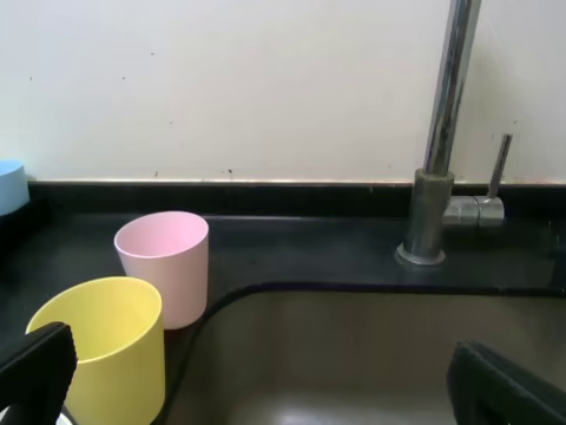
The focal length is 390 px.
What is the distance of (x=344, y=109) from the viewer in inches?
18.39

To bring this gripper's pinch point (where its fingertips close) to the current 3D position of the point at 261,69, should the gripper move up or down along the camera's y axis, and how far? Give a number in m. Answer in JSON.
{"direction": "up", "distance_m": 0.199}

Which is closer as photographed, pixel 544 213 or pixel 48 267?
pixel 48 267

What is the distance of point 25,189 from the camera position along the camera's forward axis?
1.553 ft

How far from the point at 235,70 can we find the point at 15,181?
0.302 meters

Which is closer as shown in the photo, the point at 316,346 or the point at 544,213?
the point at 316,346

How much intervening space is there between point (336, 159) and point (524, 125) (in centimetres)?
22.0

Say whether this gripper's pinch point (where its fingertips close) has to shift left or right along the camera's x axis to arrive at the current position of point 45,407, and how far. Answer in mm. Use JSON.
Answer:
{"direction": "left", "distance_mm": 46}

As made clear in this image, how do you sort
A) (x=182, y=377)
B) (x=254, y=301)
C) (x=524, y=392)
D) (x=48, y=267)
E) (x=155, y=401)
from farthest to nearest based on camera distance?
(x=48, y=267), (x=254, y=301), (x=182, y=377), (x=155, y=401), (x=524, y=392)

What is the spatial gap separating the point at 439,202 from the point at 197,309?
25.4cm

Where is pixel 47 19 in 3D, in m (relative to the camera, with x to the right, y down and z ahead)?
(-0.275, -0.226, 0.435)

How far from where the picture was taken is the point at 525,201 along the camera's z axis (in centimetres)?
48.8

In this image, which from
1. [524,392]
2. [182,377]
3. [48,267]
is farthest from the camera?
[48,267]

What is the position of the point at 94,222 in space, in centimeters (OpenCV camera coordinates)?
(-25.6, 1.4, 51.1)

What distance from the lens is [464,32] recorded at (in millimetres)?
335

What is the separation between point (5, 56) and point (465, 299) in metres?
0.590

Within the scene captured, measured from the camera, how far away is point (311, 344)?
0.393 metres

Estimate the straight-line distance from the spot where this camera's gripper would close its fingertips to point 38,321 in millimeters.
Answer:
189

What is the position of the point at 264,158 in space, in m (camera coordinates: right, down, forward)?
(-0.024, -0.069, 0.496)

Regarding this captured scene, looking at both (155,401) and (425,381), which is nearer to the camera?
(155,401)

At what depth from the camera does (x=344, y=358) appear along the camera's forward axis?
15.49 inches

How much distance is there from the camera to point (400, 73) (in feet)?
1.471

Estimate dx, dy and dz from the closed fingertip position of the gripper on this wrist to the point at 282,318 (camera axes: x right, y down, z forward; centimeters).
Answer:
(0.4, 7.4, 28.8)

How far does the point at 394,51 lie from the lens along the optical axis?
0.439 m

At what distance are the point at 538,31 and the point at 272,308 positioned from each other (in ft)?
1.334

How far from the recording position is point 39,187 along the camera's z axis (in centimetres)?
50.3

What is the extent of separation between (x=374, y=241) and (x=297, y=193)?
0.112 metres
